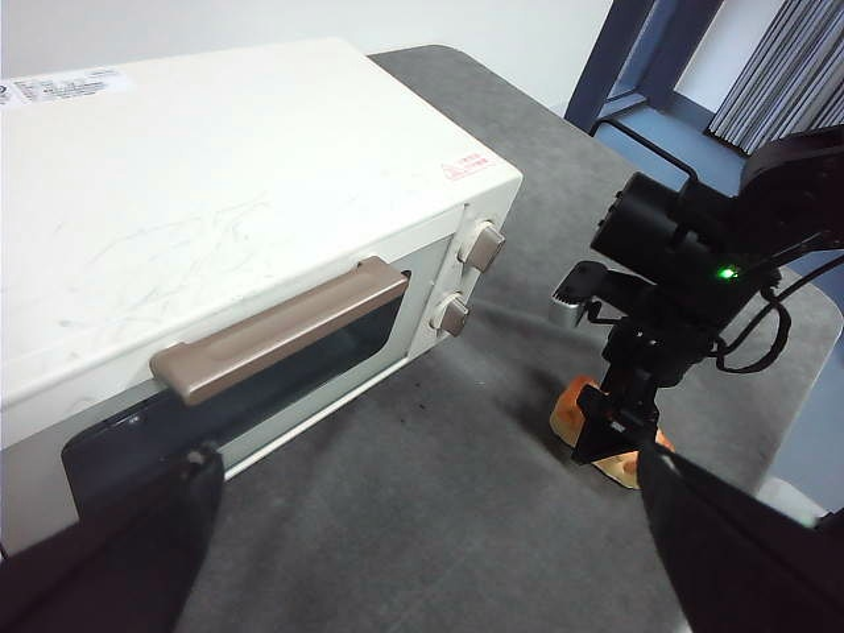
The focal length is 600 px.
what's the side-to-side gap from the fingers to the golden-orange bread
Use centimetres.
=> Right by 11.5 cm
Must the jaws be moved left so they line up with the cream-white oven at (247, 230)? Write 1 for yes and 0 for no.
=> 1
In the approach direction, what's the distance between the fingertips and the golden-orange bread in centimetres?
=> 34.4 cm
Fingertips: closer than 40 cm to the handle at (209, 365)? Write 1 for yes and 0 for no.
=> 1
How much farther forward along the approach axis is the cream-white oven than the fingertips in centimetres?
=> 19.5 cm
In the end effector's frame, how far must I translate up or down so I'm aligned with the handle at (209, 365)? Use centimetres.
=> Down by 3.9 cm
